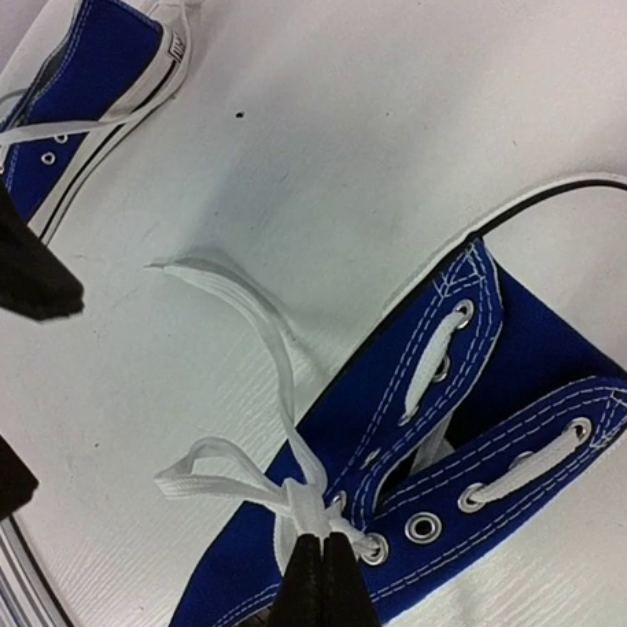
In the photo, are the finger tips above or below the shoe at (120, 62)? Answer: below
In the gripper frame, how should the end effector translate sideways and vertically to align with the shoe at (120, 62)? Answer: left: 12.0 centimetres, up: 11.3 centimetres
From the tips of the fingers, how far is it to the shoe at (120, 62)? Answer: 26.5 centimetres
